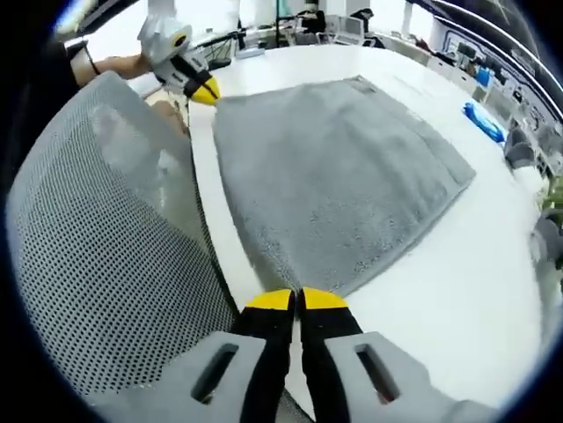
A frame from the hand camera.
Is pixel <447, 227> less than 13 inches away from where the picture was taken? yes
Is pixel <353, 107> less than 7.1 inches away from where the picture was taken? no
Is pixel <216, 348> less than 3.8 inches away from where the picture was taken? yes
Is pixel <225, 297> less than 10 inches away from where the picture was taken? yes
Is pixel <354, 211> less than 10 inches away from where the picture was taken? yes
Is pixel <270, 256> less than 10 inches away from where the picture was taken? yes
